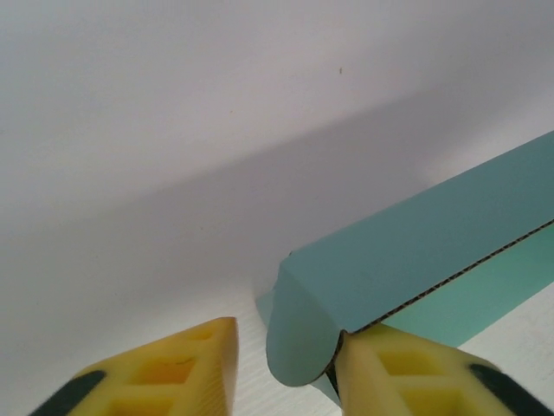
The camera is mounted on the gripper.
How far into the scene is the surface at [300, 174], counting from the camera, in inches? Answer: About 9.2 in
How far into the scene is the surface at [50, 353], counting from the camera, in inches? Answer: About 7.0 in
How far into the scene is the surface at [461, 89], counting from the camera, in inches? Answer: About 11.2 in
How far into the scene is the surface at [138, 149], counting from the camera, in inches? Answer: About 8.6 in
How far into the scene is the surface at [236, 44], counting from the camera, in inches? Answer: About 10.1 in
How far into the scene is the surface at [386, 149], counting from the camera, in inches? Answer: About 10.0 in
